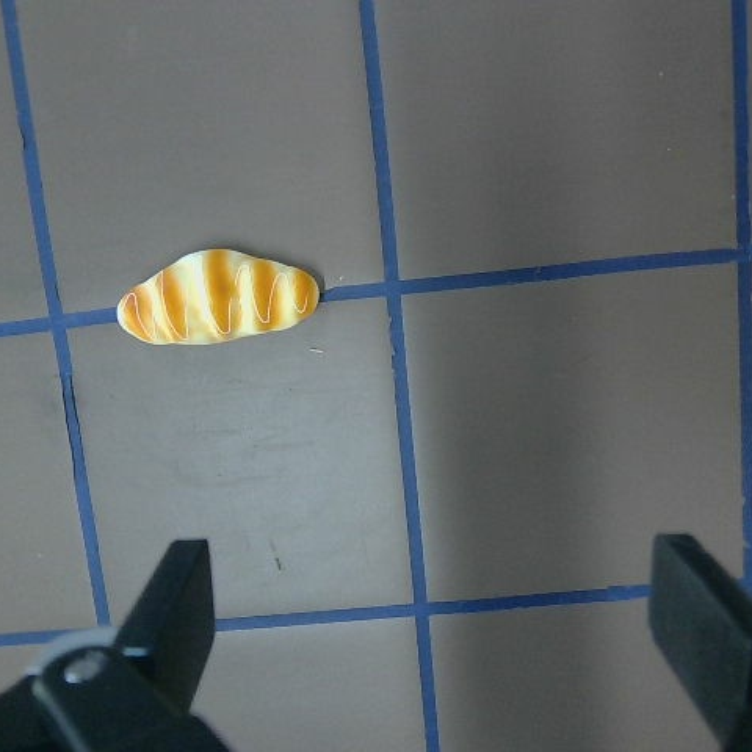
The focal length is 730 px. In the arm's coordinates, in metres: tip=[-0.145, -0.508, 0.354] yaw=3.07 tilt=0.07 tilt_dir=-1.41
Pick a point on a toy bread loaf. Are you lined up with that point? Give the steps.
Toy bread loaf: pixel (221, 300)
Going straight down, the gripper lands at: (416, 360)
Error right in the picture ≈ -0.129 m
Error up in the picture ≈ 0.045 m
Picture right, in the arm's axes = (cos(yaw), sin(yaw)) = (cos(3.07), sin(3.07)) = (-0.997, 0.072)
Picture up, in the arm's axes = (-sin(yaw), cos(yaw)) = (-0.072, -0.997)
Move = error right * picture right + error up * picture up = -0.129 * (-0.997, 0.072) + 0.045 * (-0.072, -0.997) = (0.125, -0.054) m
Target = tip + move = (-0.145, -0.508) + (0.125, -0.054) = (-0.020, -0.562) m
Length of the move = sqrt(0.125^2 + (-0.054)^2) = 0.136 m
Lined up (within 0.02 m)? 0.136 >= 0.02, so no
